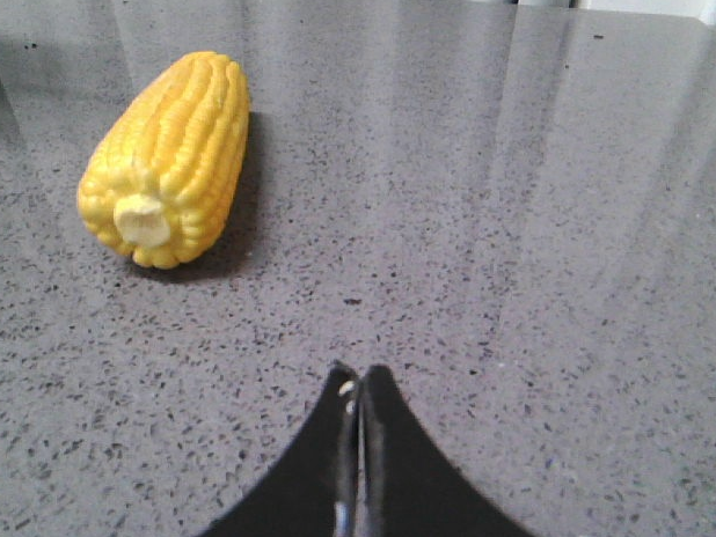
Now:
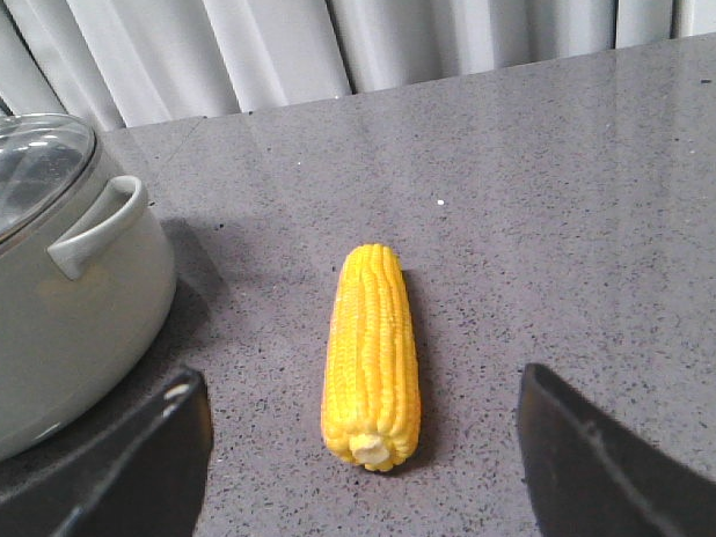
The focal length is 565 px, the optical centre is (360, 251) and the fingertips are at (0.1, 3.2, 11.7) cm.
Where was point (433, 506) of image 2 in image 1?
[219, 316]
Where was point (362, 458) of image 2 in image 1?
[129, 234]
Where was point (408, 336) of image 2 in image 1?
[237, 130]
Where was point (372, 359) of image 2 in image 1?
[178, 118]
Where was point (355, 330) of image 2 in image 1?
[163, 93]
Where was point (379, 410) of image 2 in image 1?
[168, 164]
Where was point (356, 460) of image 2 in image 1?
[121, 239]
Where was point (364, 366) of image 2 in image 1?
[162, 120]
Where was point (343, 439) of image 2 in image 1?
[105, 199]
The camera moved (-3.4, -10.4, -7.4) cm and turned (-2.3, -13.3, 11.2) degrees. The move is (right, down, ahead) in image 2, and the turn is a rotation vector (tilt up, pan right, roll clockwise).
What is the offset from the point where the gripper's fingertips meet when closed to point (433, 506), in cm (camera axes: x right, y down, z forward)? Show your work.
Same point in image 1: (219, 316)
Lens distortion: small
Corrected for the turn = (219, 316) rotated by (2.3, 13.3, -11.2) degrees = (365, 304)
Parallax in y = 304 - 506 = -202 px
Pixels from centre = 304 - 251 = 53 px
Depth = (focal length * move down - pixels from centre * move ahead) / parallax = (565 * (-10.4) - 53 * (-7.4)) / (-202) = (-5876 - (-392.2)) / (-202) = -5483.8 / (-202) = 27.1 cm
Right of the camera ≈ 3.5 cm
Down from the camera ≈ 12.1 cm
Offset = (right, down, depth) - fingertips = (3.5, 12.1, 27.1) - (0.1, 3.2, 11.7) = (3.4, 8.9, 15.4) cm
Is that point where the fingertips would close? no
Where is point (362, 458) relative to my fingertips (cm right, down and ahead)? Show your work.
Same point in image 1: (129, 234)
Lens distortion: small
Corrected for the turn = (129, 234) rotated by (2.3, 13.3, -11.2) degrees = (269, 243)
Parallax in y = 243 - 458 = -215 px
Pixels from centre = 243 - 251 = -8 px
Depth = (focal length * move down - pixels from centre * move ahead) / parallax = (565 * (-10.4) - (-8) * (-7.4)) / (-215) = (-5876 - 59.2) / (-215) = -5935.2 / (-215) = 27.6 cm
Right of the camera = (x - centre x) * depth / focal length = (362 - 360) * 27.6 / 565 = 0.1 cm
Down from the camera = (y - centre y) * depth / focal length = (458 - 251) * 27.6 / 565 = 10.1 cm
Offset = (right, down, depth) - fingertips = (0.1, 10.1, 27.6) - (0.1, 3.2, 11.7) = (0.0, 6.9, 15.9) cm
Is that point where the fingertips would close? no
